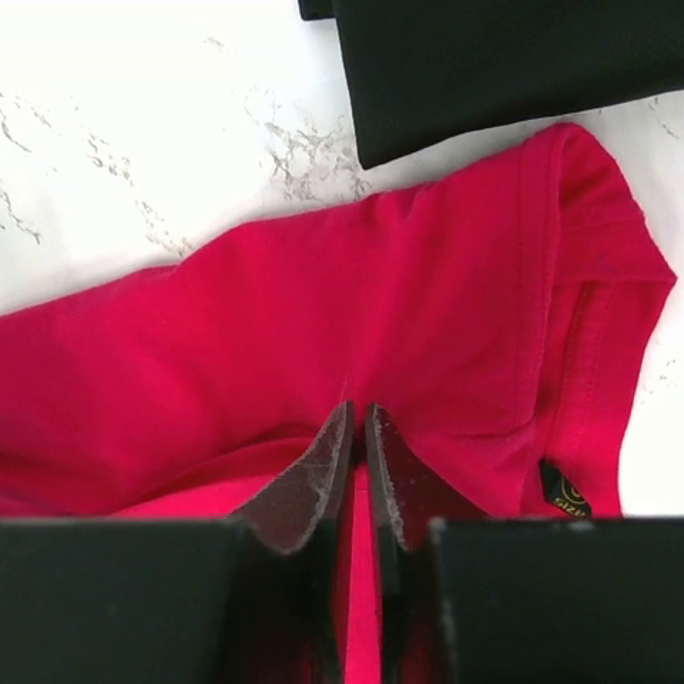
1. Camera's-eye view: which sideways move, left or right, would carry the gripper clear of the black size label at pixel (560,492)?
Left.
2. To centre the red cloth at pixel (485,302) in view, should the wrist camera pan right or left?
Right.
